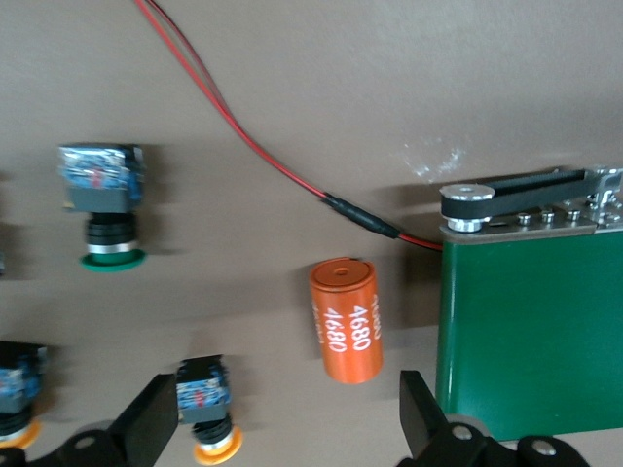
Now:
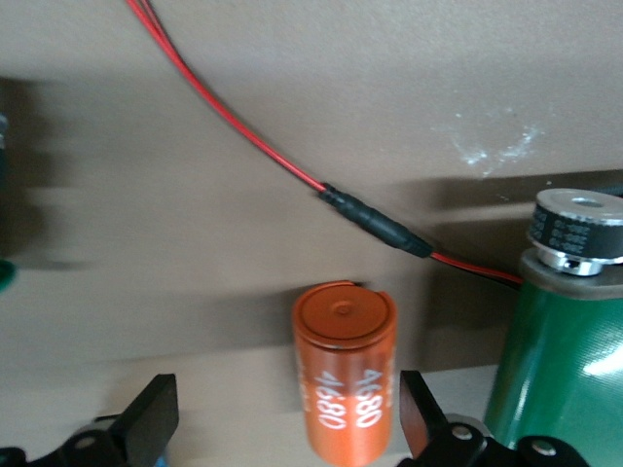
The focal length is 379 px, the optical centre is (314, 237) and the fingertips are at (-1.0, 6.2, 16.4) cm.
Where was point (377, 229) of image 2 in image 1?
[360, 219]
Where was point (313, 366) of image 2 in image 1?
[323, 306]
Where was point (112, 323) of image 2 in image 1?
[196, 290]
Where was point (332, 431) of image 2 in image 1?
[338, 354]
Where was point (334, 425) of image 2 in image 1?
[339, 349]
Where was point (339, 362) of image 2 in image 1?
[338, 300]
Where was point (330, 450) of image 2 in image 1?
[339, 371]
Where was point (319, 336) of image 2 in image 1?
[325, 285]
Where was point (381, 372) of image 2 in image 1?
[366, 309]
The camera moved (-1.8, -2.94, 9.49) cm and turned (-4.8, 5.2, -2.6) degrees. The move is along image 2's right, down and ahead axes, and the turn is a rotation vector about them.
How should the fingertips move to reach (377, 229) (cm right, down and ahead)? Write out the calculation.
Match in image 1: (360, 219)
Lens distortion: small
With the camera's turn undone = (360, 219) rotated by (4.8, -5.2, 2.6) degrees = (327, 189)
Parallax in x = 327 - 377 = -50 px
Pixels from centre = 327 - 314 = 13 px
Depth = (focal length * move right - pixels from centre * move ahead) / parallax = (379 * (-1.8) - 13 * 9.49) / (-50) = (-682.2 - 123.37) / (-50) = -805.57 / (-50) = 16.1 cm
Right of the camera = (x - centre x) * depth / focal length = (377 - 314) * 16.1 / 379 = 2.7 cm
Down from the camera = (y - centre y) * depth / focal length = (229 - 237) * 16.1 / 379 = -0.3 cm
From the fingertips = (right, down, depth) - fingertips = (2.7, -0.3, 16.1) - (-1.0, 6.2, 16.4) = (3.7, -6.5, -0.3) cm
Is that point where the fingertips would close? no
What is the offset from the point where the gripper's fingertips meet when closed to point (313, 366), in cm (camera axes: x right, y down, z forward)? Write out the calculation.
Match in image 1: (323, 306)
Lens distortion: small
With the camera's turn undone = (323, 306) rotated by (4.8, -5.2, 2.6) degrees = (286, 273)
Parallax in y = 273 - 366 = -93 px
Pixels from centre = 273 - 237 = 36 px
Depth = (focal length * move down - pixels from centre * move ahead) / parallax = (379 * (-2.94) - 36 * 9.49) / (-93) = (-1114.26 - 341.64) / (-93) = -1455.9 / (-93) = 15.7 cm
Right of the camera = (x - centre x) * depth / focal length = (313 - 314) * 15.7 / 379 = 0.0 cm
Down from the camera = (y - centre y) * depth / focal length = (366 - 237) * 15.7 / 379 = 5.3 cm
From the fingertips = (right, down, depth) - fingertips = (0.0, 5.3, 15.7) - (-1.0, 6.2, 16.4) = (1.0, -0.9, -0.7) cm
Is that point where the fingertips would close? yes
